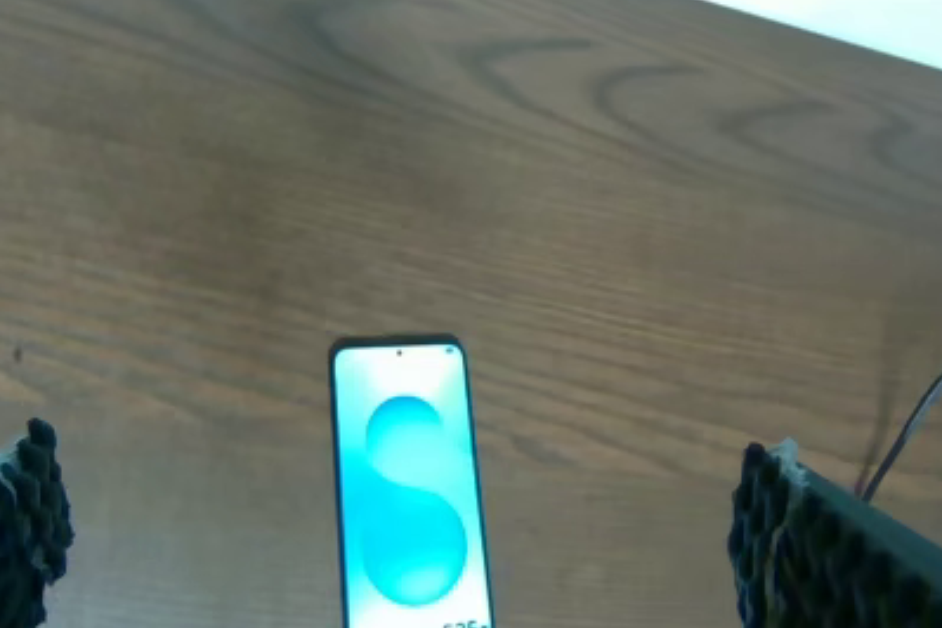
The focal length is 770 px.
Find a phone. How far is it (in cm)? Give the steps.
Position in the image: (414, 572)
Endpoints: (338, 498), (477, 491)
Size in pixels = sqrt((477 - 338)**2 + (498 - 491)**2) = 139 px
Real size ~ 7.3 cm
Distance = focal length * real size / size in pixels = 770 * 7.3 / 139 = 40.4 cm
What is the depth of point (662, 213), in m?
0.504
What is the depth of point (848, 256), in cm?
53.9
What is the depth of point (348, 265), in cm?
43.0
